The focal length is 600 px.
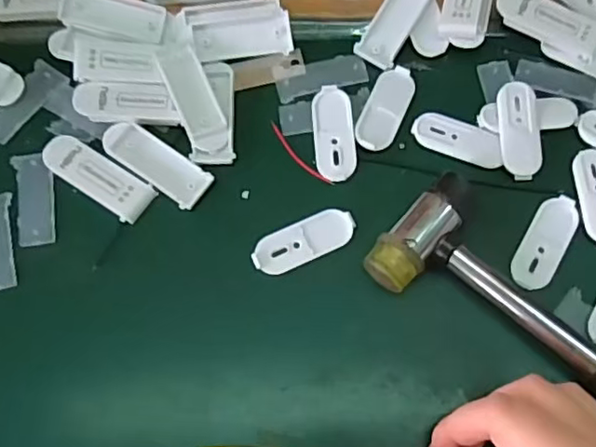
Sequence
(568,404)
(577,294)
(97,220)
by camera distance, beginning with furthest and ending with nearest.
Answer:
(97,220) > (577,294) > (568,404)

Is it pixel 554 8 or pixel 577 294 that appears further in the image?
pixel 554 8

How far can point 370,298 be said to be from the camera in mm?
276

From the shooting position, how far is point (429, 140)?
0.990 feet

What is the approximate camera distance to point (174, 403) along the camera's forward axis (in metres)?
0.273

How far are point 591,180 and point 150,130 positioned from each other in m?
0.219

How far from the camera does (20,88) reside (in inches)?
12.97

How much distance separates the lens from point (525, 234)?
0.283m

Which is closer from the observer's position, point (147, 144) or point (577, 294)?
point (577, 294)

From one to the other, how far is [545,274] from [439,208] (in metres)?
0.063

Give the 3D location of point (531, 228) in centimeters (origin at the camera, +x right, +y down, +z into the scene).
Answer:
(11.3, 0.3, 28.4)

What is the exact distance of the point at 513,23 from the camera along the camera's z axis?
1.038ft

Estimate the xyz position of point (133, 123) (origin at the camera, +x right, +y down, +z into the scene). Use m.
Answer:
(-0.080, -0.048, 0.311)

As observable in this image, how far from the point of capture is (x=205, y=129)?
1.006ft

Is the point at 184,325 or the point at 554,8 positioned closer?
the point at 184,325

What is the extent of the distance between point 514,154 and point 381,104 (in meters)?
0.071

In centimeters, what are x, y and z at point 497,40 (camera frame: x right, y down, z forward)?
(10.6, -9.6, 32.1)

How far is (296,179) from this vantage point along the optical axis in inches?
11.89

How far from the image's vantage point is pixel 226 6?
33.2 centimetres

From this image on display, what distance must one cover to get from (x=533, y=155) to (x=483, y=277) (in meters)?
0.073

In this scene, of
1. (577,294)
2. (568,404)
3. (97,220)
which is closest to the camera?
(568,404)

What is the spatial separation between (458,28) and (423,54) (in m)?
0.022
